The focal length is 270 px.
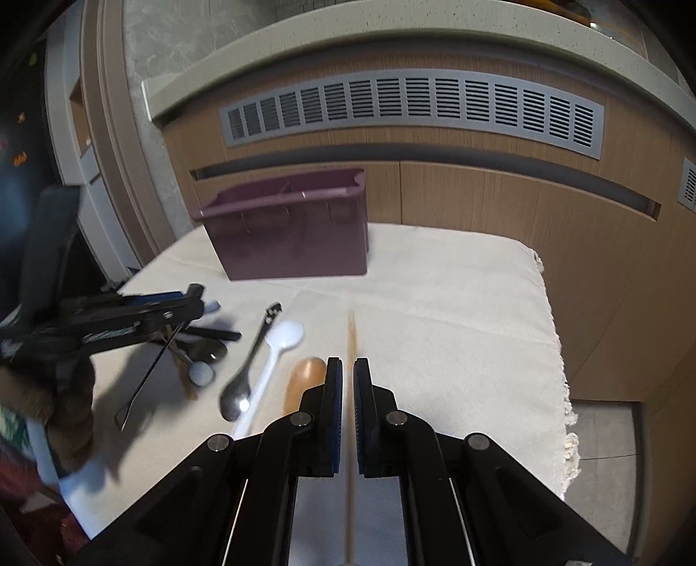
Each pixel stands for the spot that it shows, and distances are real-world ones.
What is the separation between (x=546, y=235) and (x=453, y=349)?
0.847 feet

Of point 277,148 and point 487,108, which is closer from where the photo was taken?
point 487,108

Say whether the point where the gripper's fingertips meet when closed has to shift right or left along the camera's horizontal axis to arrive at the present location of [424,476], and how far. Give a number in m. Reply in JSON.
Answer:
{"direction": "right", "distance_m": 0.017}

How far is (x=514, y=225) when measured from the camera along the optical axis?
0.317m

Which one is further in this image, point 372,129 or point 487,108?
point 372,129

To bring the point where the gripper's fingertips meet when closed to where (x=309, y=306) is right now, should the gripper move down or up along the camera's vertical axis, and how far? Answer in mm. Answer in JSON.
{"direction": "up", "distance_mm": 26}

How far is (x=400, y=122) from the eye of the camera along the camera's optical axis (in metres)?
0.290

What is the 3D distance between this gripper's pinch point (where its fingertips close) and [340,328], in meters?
0.116

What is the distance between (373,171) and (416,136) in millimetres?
84

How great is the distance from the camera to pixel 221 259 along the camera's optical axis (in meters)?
0.303

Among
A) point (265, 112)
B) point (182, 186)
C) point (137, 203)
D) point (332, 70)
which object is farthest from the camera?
point (182, 186)

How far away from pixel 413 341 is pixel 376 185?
24.6cm

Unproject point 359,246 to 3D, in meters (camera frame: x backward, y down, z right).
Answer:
(-0.274, -0.051, 0.013)

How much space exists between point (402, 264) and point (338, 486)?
241mm

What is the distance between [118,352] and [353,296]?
11.96 inches

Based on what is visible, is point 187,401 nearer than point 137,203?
Yes

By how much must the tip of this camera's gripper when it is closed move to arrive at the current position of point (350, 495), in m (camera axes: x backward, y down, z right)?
(-0.004, 0.088, 0.002)

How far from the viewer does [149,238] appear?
0.470 meters

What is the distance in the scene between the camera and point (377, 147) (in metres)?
0.330

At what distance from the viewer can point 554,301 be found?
355mm

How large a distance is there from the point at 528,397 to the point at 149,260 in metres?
0.741

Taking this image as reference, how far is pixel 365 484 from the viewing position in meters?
0.138

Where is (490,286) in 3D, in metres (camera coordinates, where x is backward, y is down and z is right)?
(-0.261, -0.010, 0.157)

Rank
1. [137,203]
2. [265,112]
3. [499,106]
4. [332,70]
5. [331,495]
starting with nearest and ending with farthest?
[331,495]
[499,106]
[332,70]
[265,112]
[137,203]

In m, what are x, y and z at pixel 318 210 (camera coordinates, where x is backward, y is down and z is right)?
(-0.247, -0.082, -0.026)

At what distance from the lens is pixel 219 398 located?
0.195 meters

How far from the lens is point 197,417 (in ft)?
0.597
